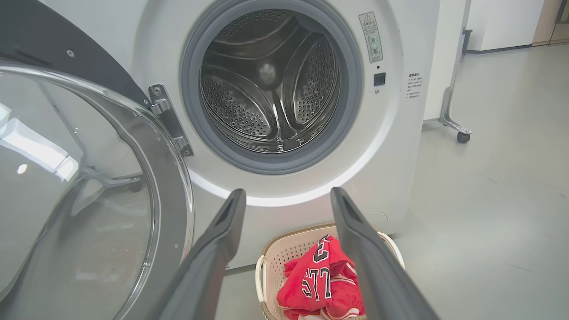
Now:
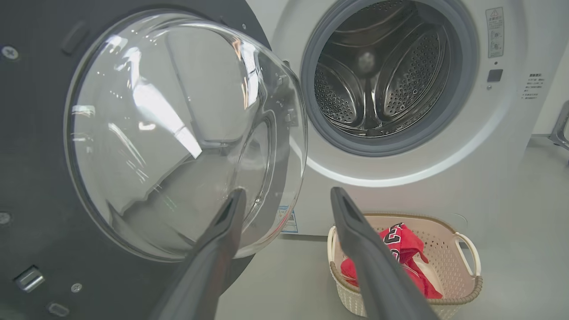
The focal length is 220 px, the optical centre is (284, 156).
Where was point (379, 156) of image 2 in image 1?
[293, 172]
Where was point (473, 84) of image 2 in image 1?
[362, 89]
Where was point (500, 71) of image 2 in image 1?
[384, 74]
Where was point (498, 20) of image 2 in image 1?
[373, 25]
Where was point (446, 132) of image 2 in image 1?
[349, 137]
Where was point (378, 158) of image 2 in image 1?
[292, 173]
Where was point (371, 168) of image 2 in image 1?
[288, 185]
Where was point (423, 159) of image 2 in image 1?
[334, 167]
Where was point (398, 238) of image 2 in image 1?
[326, 253]
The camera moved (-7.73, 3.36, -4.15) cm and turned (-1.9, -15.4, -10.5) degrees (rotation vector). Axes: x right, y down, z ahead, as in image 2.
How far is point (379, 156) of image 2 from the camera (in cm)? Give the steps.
Same point in image 1: (293, 172)
Lens distortion: small
With the camera's turn undone = (293, 172) rotated by (1.9, 15.4, 10.5) degrees = (351, 172)
Shift in x = 351 - 379 = -28 px
Pixels from centre = 351 - 284 = 67 px
Depth = (focal length * move right - pixels from centre * move ahead) / shift = (220 * (-7.73) - 67 * (-4.15)) / (-28) = (-1700.6 - (-278.05)) / (-28) = -1422.55 / (-28) = 50.8 cm
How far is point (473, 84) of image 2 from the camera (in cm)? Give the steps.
Same point in image 1: (362, 89)
Lens distortion: too large to triangulate
Depth: about 38.8 cm
